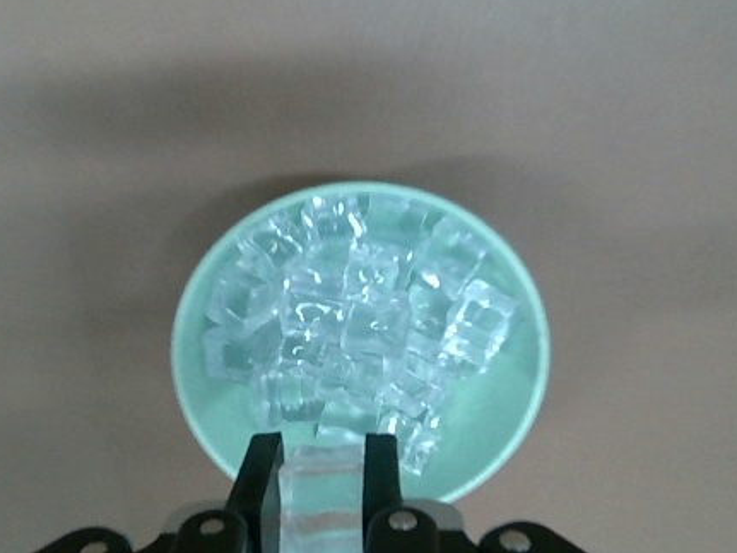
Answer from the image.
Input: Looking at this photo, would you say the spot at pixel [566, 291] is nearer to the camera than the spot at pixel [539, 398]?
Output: No
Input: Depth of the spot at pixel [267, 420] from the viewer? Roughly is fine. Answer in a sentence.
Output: I'd say 0.27 meters.
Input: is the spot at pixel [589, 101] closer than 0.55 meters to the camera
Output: Yes
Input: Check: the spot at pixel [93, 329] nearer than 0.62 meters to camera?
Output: Yes
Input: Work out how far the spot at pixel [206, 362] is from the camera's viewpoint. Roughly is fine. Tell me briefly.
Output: Looks like 0.25 meters.
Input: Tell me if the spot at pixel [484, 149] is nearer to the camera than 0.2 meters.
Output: No
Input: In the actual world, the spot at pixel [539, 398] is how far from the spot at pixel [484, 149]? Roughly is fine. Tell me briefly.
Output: About 0.10 meters apart.
